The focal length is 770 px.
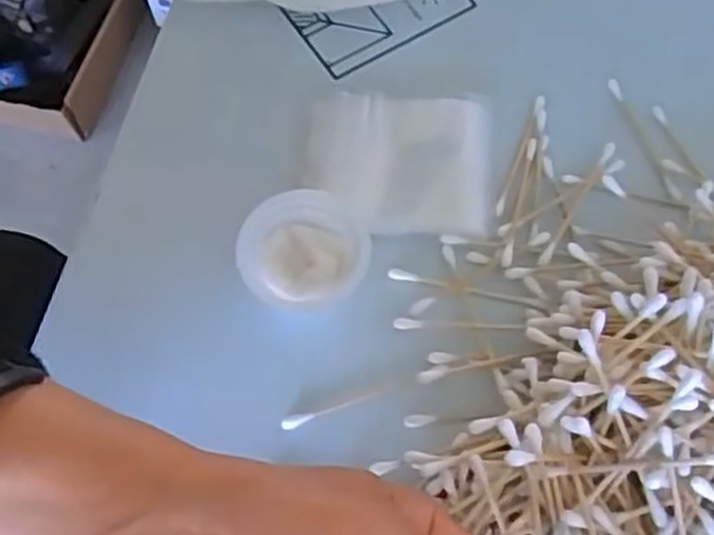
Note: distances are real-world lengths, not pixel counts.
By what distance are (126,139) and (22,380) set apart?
0.339 m

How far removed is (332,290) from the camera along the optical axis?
326 mm

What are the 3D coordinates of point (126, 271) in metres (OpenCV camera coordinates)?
(-0.184, 0.002, 0.626)

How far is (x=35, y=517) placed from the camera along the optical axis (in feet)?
0.785

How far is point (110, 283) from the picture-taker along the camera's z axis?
2.068 ft

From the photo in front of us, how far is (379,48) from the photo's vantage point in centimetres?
40.9

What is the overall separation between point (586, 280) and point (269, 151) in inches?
10.90

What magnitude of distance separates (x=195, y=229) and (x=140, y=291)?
0.253ft

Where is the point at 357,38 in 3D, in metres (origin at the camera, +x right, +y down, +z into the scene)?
(0.000, -0.123, 0.405)

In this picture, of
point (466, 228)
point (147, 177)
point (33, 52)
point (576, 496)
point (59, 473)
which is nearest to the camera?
point (59, 473)

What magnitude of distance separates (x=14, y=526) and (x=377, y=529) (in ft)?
0.356

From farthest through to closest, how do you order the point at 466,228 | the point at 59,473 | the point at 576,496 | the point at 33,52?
1. the point at 33,52
2. the point at 466,228
3. the point at 576,496
4. the point at 59,473

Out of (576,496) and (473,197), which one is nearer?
(576,496)

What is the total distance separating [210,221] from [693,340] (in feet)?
1.304

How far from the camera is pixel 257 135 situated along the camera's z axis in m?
0.531

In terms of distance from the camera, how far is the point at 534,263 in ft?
1.122

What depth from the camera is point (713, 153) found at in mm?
387

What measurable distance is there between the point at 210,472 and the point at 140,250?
0.403 meters

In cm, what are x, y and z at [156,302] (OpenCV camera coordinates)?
(-16.1, 2.7, 63.1)

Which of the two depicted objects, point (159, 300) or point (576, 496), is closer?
point (576, 496)

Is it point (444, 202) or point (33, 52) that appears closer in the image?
point (444, 202)

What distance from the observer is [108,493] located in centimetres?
23.8

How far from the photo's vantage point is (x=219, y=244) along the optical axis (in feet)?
1.974
